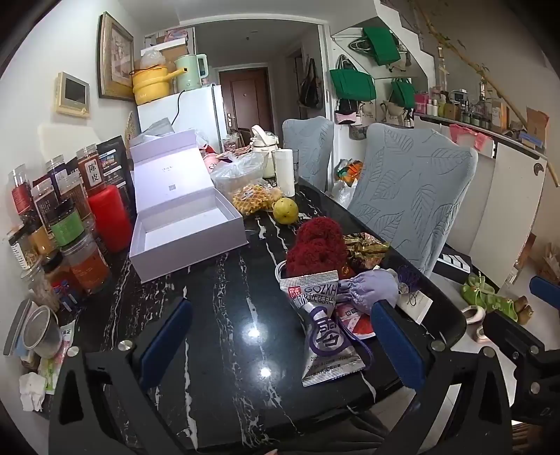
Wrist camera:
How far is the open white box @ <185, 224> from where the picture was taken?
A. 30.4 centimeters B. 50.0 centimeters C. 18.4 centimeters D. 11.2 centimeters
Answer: B.
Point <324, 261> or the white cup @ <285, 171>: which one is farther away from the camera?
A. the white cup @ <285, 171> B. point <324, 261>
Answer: A.
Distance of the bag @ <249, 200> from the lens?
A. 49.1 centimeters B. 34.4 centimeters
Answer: A.
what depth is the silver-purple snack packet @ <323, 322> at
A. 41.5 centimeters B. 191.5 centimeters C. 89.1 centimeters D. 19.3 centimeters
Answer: D.
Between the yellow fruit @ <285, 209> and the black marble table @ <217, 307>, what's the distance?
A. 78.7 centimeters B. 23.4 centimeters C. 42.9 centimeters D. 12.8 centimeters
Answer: B.
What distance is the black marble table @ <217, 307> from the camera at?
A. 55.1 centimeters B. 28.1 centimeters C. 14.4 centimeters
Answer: B.
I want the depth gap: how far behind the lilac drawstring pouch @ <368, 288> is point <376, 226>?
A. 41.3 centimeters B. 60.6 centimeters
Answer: A.
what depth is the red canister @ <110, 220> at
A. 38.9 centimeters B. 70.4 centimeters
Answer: A.
